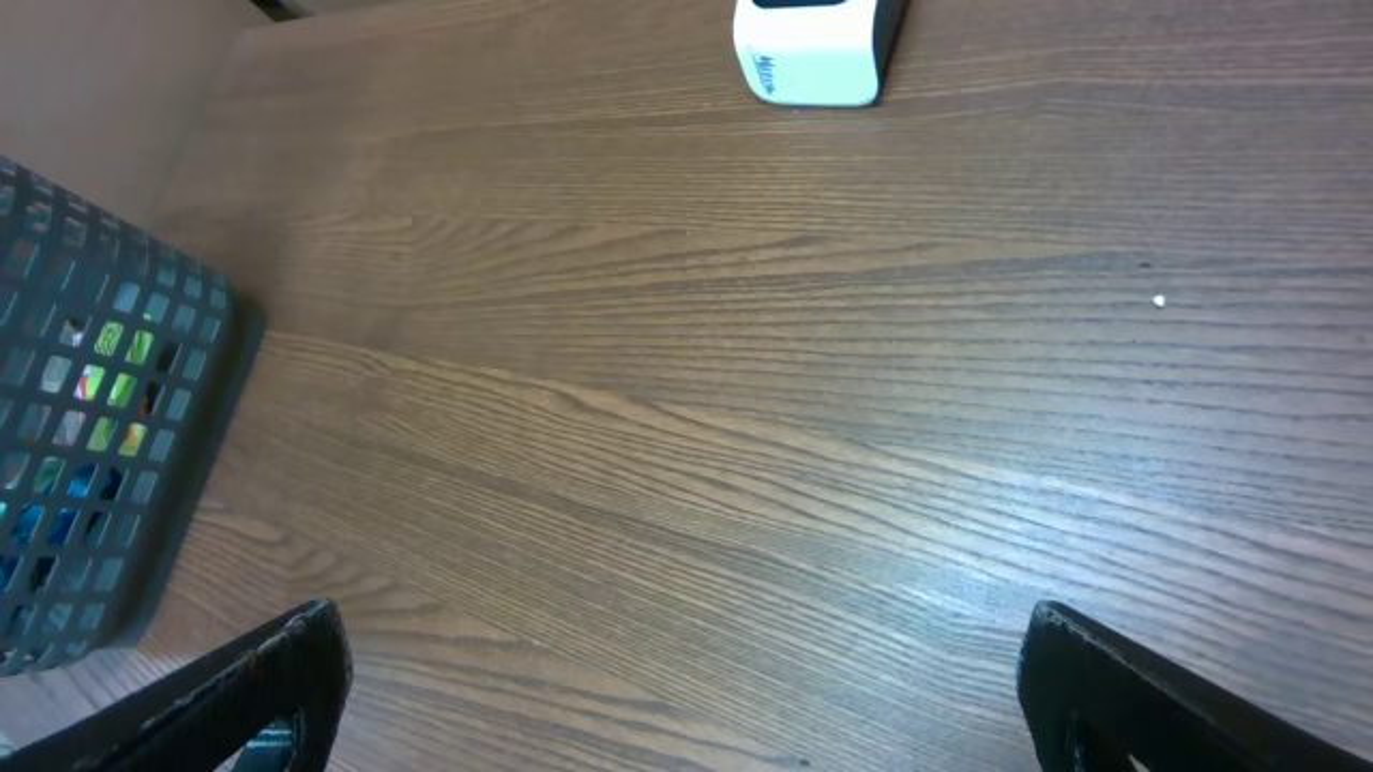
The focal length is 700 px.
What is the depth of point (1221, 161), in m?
0.34
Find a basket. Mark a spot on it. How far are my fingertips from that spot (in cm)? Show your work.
Where the fingertips would meet: pixel (678, 637), depth: about 9.5 cm
Basket: pixel (131, 333), depth: about 54.5 cm
Forward = object depth - fingertip depth = 54.5 - 9.5 = 45.0 cm
Right of the fingertips: about -43.4 cm
Down from the fingertips: about -7.4 cm
Straight-line distance = sqrt(forward^2 + right^2 + down^2) = sqrt(45.0^2 + (-43.4)^2 + (-7.4)^2) = 63.0 cm
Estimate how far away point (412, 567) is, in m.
0.49
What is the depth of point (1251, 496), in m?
0.29
